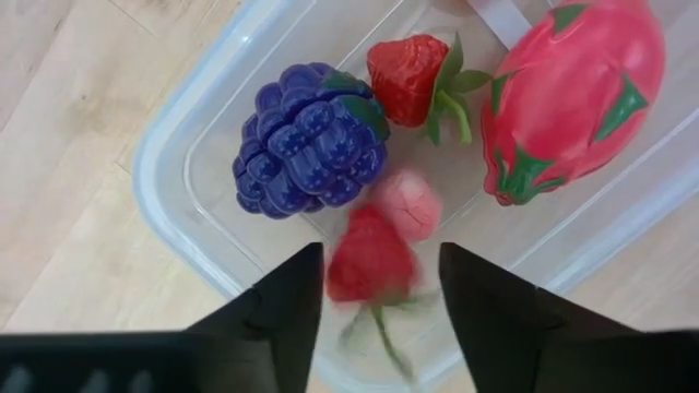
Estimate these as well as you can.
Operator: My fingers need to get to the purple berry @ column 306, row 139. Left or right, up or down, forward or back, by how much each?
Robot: 24 millimeters to the left / 36 millimeters up / 11 millimeters forward.
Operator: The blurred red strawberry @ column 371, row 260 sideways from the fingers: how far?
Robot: 4 millimeters to the left.
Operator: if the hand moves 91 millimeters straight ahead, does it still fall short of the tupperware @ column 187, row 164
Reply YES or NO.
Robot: NO.
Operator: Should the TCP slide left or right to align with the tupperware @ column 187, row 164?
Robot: Left.
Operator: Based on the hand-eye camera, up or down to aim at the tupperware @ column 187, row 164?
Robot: Up.
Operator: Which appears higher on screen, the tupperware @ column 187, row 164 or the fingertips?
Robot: The tupperware @ column 187, row 164.
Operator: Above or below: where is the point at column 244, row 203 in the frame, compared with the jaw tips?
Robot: Above.
